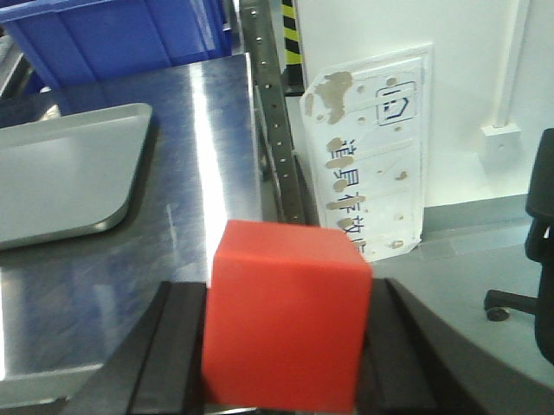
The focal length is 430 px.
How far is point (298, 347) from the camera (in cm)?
10.5
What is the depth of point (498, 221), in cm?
137.3
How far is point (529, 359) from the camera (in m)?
1.063
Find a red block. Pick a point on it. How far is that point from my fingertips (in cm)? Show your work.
Where the fingertips would meet: at (275, 297), depth ≈ 12.0 cm
Red block: at (289, 291), depth ≈ 8.8 cm
Ahead = object depth − fingertip depth = 8.8 − 12.0 = -3.2 cm
Right of the fingertips ≈ 0.3 cm
Down from the fingertips ≈ -0.9 cm
Total distance = √(ahead² + right² + down²) = √((-3.2)² + 0.3² + (-0.9)²) = 3.3 cm
